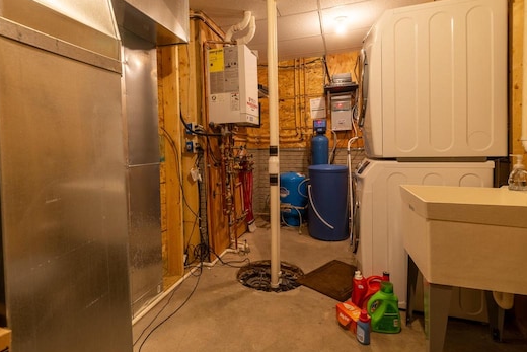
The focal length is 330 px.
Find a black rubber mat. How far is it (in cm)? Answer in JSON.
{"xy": [330, 280], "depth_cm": 256.2}
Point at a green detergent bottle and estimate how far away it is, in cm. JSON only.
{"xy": [385, 309], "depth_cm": 196.5}
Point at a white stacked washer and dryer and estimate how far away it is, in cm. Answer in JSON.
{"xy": [429, 121], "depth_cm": 206.4}
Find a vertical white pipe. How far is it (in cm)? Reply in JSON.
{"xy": [273, 136], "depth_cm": 245.4}
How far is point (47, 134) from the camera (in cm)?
114.3
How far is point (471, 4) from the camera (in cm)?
196.3
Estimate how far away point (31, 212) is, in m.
1.103
